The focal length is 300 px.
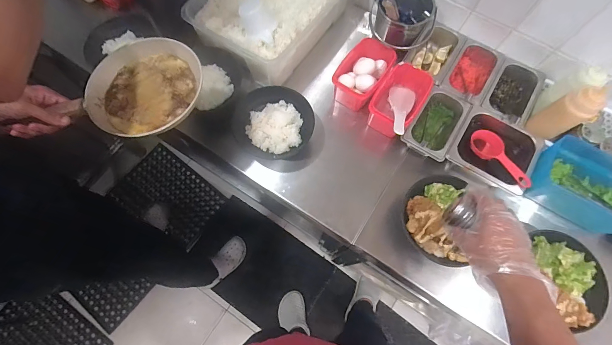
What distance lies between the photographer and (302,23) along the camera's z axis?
2.374ft

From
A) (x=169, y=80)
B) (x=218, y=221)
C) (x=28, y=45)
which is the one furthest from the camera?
(x=218, y=221)

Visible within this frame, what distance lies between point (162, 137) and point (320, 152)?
1107 millimetres

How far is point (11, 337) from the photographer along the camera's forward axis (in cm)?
128.0

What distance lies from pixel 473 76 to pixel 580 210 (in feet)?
1.274

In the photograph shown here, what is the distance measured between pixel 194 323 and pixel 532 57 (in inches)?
60.87

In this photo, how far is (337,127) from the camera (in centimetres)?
76.9

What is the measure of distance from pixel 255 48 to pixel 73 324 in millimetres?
1425

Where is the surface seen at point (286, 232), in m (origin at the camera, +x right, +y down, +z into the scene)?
(-0.095, 0.285, 1.452)

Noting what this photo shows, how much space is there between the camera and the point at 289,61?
73.0 centimetres

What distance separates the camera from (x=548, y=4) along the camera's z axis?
62.2cm

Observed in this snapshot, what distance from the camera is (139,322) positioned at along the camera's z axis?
132.3cm

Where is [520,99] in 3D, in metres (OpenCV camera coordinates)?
(0.541, -0.183, 0.766)

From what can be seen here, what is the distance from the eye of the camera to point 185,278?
1.388m

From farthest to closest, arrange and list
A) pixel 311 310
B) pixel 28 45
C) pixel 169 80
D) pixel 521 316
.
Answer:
pixel 311 310 > pixel 169 80 > pixel 28 45 > pixel 521 316

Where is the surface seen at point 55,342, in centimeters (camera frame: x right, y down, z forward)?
(-106.1, 71.9, 128.5)

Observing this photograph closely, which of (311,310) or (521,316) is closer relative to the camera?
(521,316)

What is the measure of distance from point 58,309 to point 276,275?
95.9 cm

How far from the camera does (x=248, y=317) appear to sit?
4.290 feet

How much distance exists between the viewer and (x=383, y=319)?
1322 mm

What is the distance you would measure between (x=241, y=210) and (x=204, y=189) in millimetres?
211

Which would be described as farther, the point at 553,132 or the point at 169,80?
the point at 553,132
